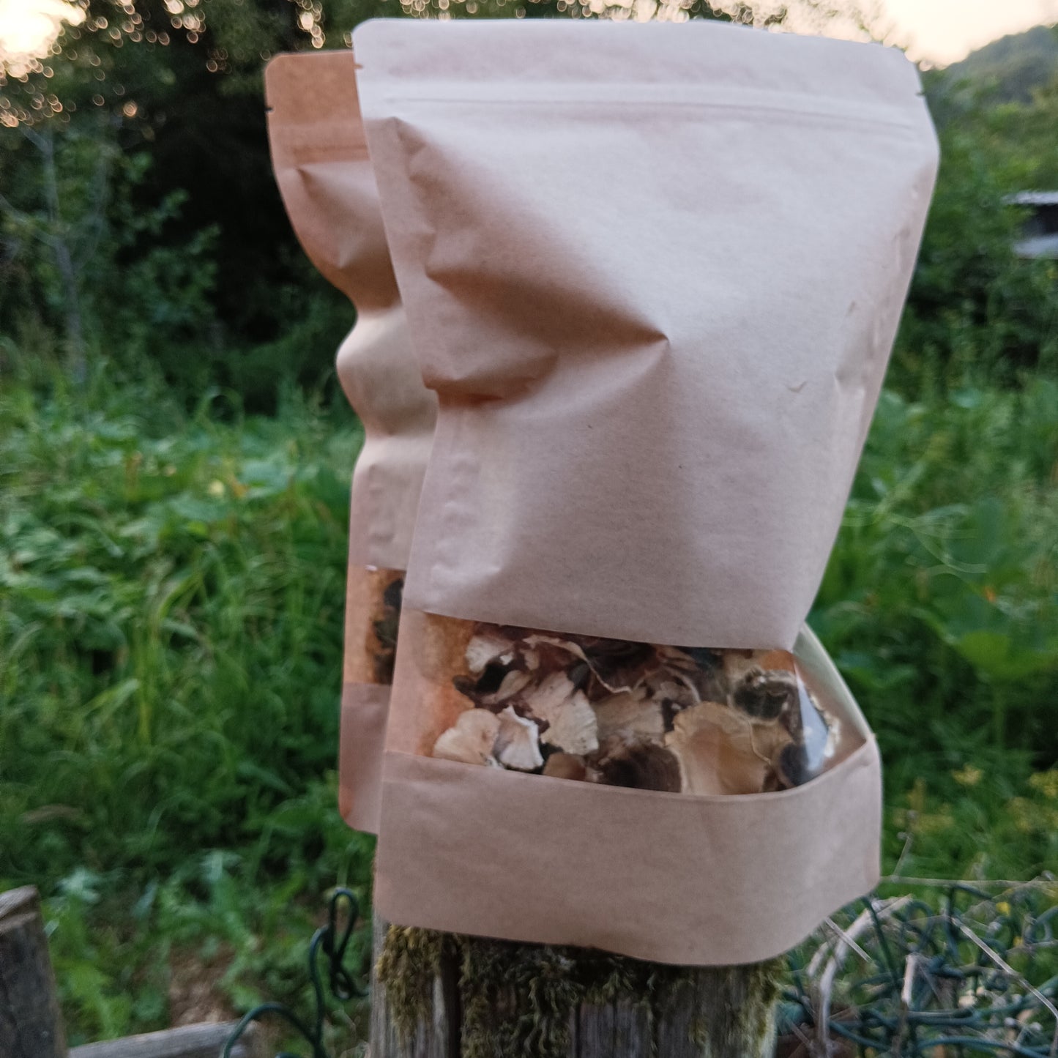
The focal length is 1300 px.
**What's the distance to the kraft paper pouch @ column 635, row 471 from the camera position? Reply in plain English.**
About 32.4 cm.

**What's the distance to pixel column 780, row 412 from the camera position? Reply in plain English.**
About 32.4 cm.

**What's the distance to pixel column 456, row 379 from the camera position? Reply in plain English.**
About 34.0 cm.

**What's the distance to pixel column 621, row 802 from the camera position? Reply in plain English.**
About 33.6 cm.

